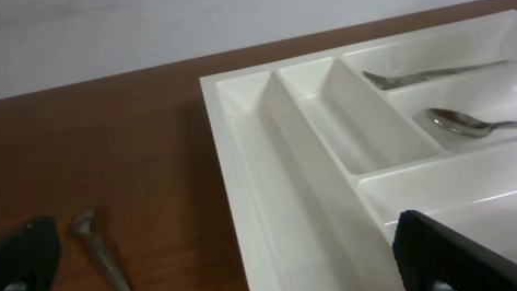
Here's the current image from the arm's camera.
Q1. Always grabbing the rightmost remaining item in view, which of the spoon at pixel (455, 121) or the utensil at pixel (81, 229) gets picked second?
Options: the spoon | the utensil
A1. the utensil

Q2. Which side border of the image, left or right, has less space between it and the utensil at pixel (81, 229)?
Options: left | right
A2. left

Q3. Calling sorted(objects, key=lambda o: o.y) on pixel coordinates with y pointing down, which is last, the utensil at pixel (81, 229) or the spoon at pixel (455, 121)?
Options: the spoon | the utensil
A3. the utensil

